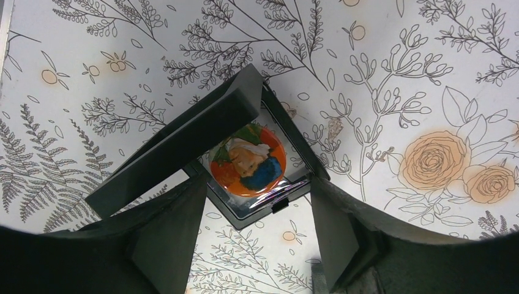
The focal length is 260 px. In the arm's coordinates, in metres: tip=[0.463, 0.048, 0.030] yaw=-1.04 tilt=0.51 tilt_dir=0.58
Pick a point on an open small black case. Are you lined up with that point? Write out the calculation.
Open small black case: at (245, 154)
Spot straight below the gripper: (256, 183)
Gap right in the picture ≈ -0.006 m
Gap up in the picture ≈ 0.017 m
Picture right, in the arm's axes = (cos(yaw), sin(yaw)) = (cos(-1.04), sin(-1.04)) = (0.506, -0.862)
Picture up, in the arm's axes = (-sin(yaw), cos(yaw)) = (0.862, 0.506)
Move = gap right * picture right + gap up * picture up = -0.006 * (0.506, -0.862) + 0.017 * (0.862, 0.506) = (0.012, 0.014) m
Goal = tip + move = (0.463, 0.048) + (0.012, 0.014) = (0.475, 0.062) m
Distance to move = sqrt(0.012^2 + 0.014^2) = 0.018 m
Lined up (within 0.02 m)? 0.018 < 0.02, so yes
